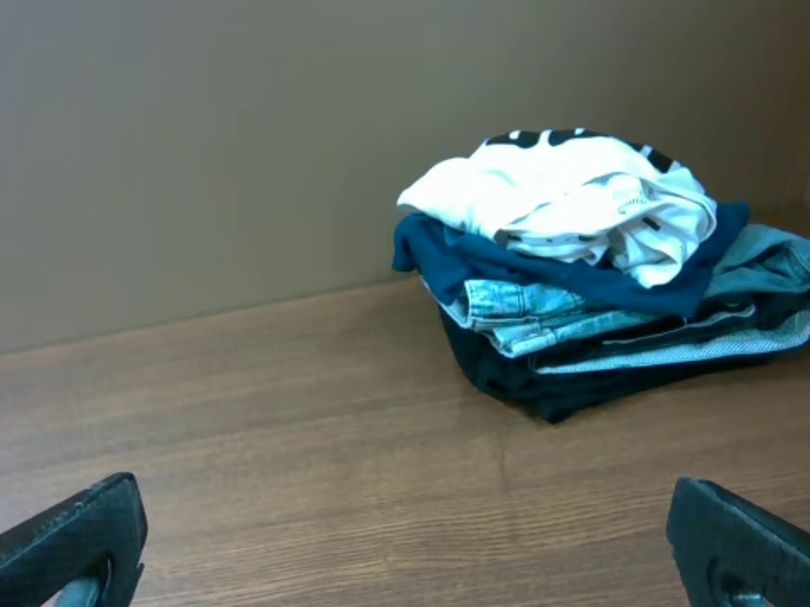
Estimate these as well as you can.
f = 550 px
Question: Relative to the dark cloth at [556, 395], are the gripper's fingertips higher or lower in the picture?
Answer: Lower

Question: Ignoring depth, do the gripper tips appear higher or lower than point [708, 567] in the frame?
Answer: Higher

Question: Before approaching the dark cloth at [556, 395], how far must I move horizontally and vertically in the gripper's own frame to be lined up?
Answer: 9.5 cm to the right; 14.9 cm down

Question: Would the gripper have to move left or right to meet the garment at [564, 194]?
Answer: Right

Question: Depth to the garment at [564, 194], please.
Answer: 40.4 cm

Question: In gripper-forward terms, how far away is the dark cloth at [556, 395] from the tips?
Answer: 25.3 cm

